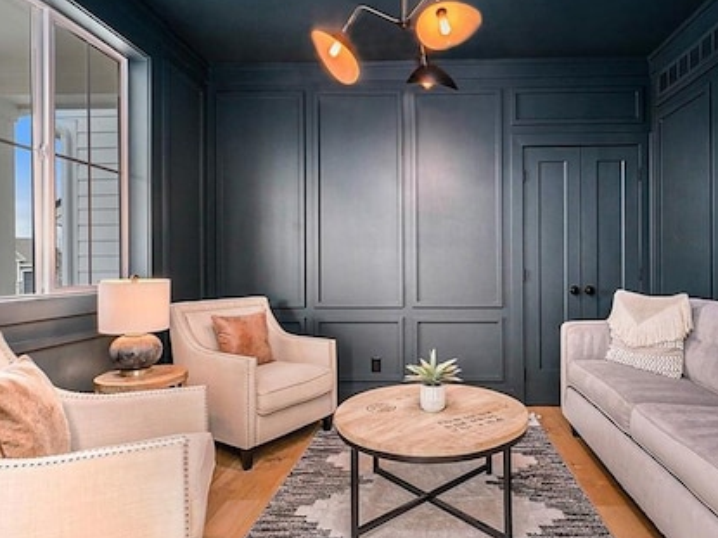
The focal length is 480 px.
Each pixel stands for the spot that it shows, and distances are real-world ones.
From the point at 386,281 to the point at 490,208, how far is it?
1.03 meters

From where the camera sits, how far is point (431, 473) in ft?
8.20

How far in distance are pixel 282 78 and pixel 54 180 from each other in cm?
200

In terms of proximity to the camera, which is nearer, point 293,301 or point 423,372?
point 423,372

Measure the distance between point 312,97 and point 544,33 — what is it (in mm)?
1835

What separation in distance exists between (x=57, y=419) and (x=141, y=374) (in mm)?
868

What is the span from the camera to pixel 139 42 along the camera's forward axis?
3.13 m

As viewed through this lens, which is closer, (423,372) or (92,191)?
(423,372)

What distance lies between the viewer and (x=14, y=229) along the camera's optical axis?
245cm

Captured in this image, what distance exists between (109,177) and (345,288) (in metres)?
1.82

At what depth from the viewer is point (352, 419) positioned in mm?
2076

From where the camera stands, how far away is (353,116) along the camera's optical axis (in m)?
3.92

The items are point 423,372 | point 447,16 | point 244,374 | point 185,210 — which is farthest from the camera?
point 185,210

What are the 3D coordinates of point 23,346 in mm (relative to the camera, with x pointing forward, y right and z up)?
(2267, -1484, -345)

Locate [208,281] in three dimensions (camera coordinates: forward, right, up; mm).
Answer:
(3990, -1199, -95)

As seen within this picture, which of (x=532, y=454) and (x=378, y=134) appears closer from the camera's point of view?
(x=532, y=454)

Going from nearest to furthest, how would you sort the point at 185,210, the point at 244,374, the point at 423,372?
the point at 423,372 < the point at 244,374 < the point at 185,210

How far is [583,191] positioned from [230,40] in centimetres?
295

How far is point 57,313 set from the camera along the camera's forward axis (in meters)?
2.47

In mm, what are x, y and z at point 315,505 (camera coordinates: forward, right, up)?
(2259, -190, -1101)

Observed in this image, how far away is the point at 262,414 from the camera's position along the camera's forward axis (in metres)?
2.73

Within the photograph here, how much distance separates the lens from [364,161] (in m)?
3.92

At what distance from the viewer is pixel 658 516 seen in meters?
1.79
